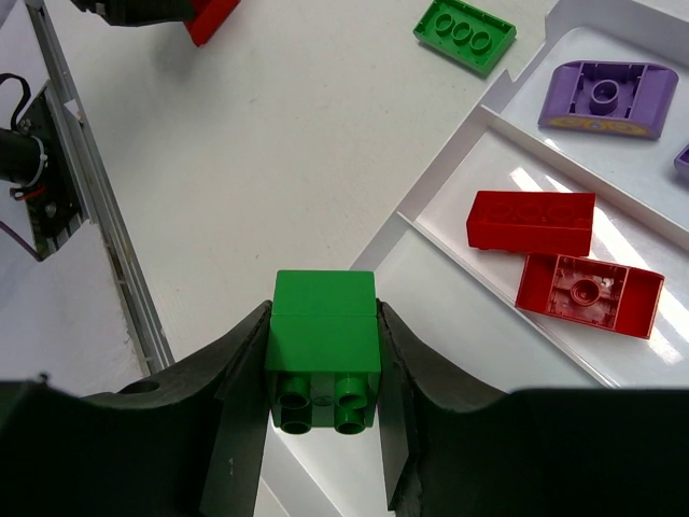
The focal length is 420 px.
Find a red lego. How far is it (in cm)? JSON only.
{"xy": [610, 296], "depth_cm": 20.2}
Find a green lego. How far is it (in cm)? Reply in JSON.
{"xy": [324, 354], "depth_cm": 11.7}
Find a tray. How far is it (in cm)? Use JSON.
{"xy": [498, 150], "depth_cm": 27.1}
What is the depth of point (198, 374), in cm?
8.3
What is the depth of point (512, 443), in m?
0.035
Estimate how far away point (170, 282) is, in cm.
41.6
